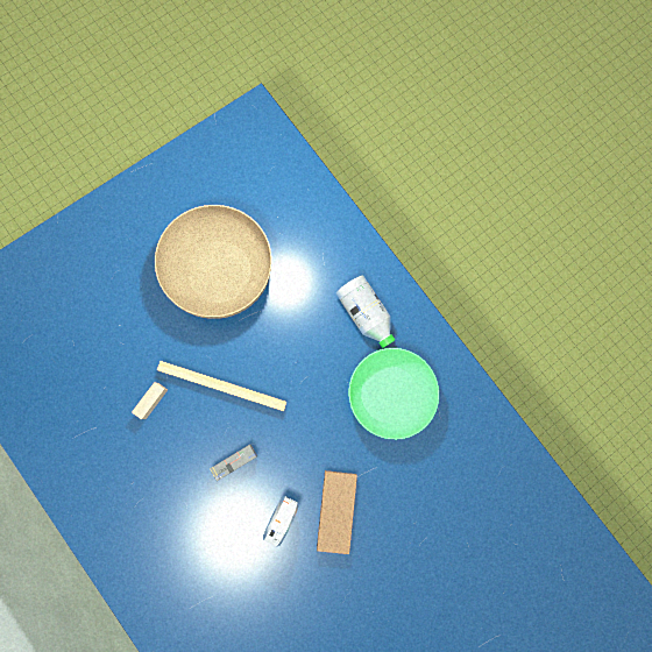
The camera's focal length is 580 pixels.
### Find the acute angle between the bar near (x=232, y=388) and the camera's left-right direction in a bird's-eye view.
18 deg

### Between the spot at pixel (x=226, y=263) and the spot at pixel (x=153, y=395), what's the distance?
0.297 metres

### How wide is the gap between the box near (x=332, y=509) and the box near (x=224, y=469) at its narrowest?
0.133 metres

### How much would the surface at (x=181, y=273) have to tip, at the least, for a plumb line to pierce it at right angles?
41 deg

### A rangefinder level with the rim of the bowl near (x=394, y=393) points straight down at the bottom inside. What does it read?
0.049 metres

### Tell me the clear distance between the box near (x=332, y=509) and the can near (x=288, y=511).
0.045 metres

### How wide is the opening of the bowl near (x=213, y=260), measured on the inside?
0.213 metres

